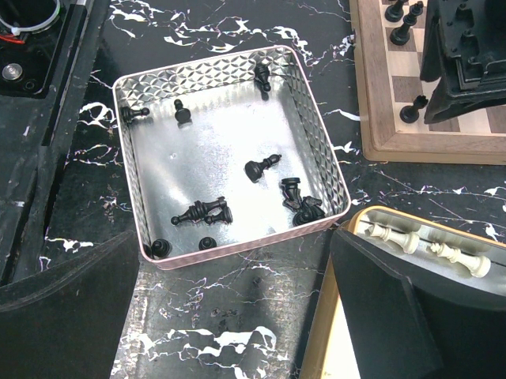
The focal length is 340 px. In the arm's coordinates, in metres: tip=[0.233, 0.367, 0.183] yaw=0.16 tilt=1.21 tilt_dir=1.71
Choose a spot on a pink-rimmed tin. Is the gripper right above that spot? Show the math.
Pink-rimmed tin: at (228, 249)
Spot straight below the gripper: (226, 276)
Error right in the image ~ 0.001 m
Error up in the image ~ 0.018 m
Image right, in the arm's axes = (cos(yaw), sin(yaw)) = (cos(0.16), sin(0.16)) = (0.987, 0.159)
Image up, in the arm's axes = (-sin(yaw), cos(yaw)) = (-0.159, 0.987)
Move = error right * image right + error up * image up = 0.001 * (0.987, 0.159) + 0.018 * (-0.159, 0.987) = (-0.002, 0.018) m
Target = tip + move = (0.233, 0.367) + (-0.002, 0.018) = (0.231, 0.385) m
Length of the move = sqrt((-0.002)**2 + 0.018**2) = 0.018 m
Lined up (within 0.02 m)? 0.018 < 0.02, so yes
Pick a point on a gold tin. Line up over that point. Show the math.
Gold tin: at (323, 332)
Spot straight below the gripper: (226, 276)
Error right in the image ~ 0.071 m
Error up in the image ~ -0.046 m
Image right, in the arm's axes = (cos(yaw), sin(yaw)) = (cos(0.16), sin(0.16)) = (0.987, 0.159)
Image up, in the arm's axes = (-sin(yaw), cos(yaw)) = (-0.159, 0.987)
Move = error right * image right + error up * image up = 0.071 * (0.987, 0.159) + (-0.046) * (-0.159, 0.987) = (0.077, -0.034) m
Target = tip + move = (0.233, 0.367) + (0.077, -0.034) = (0.310, 0.333) m
Length of the move = sqrt(0.077**2 + (-0.034)**2) = 0.084 m
Already lined up (within 0.02 m)? 0.084 >= 0.02, so no
